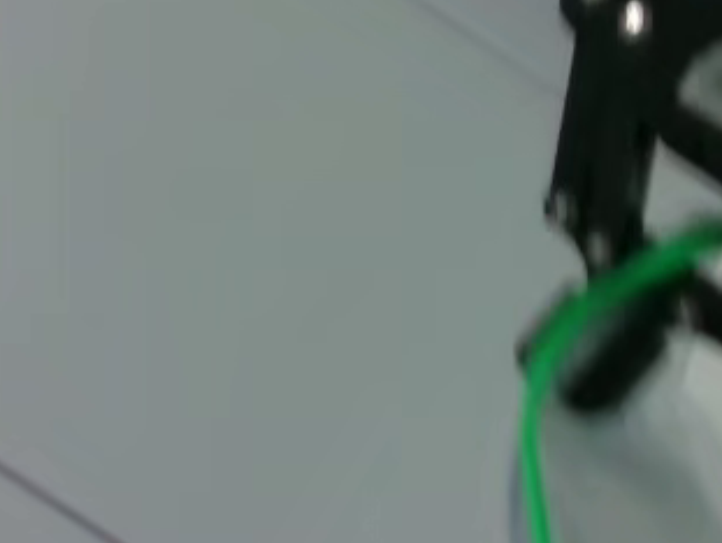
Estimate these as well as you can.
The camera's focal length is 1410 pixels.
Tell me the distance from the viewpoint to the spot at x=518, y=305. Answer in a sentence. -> The camera sees the spot at x=518, y=305 at a depth of 616 millimetres.
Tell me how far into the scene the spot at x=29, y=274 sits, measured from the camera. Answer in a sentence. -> The spot at x=29, y=274 sits 527 millimetres from the camera.
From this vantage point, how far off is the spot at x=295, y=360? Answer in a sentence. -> The z-distance from the camera to the spot at x=295, y=360 is 557 millimetres.
